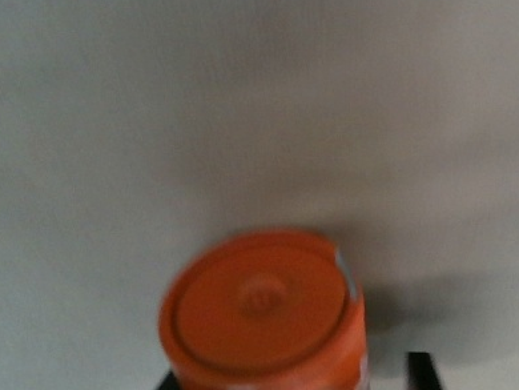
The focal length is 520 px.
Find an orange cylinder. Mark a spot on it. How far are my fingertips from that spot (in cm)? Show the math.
Where the fingertips would meet: pixel (305, 377), depth ≈ 16.4 cm
Orange cylinder: pixel (261, 320), depth ≈ 10.8 cm
Ahead = object depth - fingertip depth = 10.8 - 16.4 = -5.6 cm
Right of the fingertips ≈ -0.6 cm
Down from the fingertips ≈ -3.4 cm
Straight-line distance = √(ahead² + right² + down²) = √((-5.6)² + (-0.6)² + (-3.4)²) = 6.6 cm
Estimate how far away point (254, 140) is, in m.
0.12
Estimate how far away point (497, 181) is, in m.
0.12
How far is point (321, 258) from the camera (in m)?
0.12
